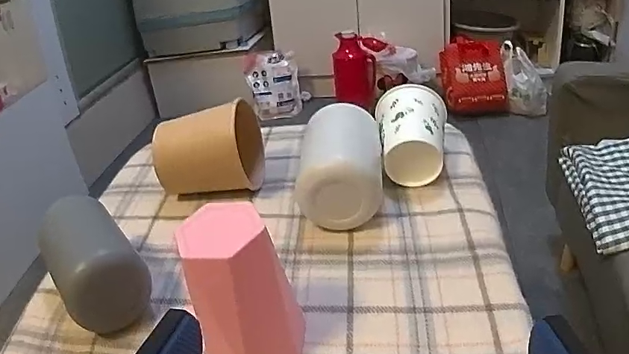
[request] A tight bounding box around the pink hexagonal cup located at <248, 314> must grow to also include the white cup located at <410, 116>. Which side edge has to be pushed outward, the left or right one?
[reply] right
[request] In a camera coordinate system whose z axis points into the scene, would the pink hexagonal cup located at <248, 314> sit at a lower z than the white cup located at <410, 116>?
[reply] yes
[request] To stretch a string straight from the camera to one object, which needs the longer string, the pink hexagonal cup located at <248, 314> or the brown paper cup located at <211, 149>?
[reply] the brown paper cup
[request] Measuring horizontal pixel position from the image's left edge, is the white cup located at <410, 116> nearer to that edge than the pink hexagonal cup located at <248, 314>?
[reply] no
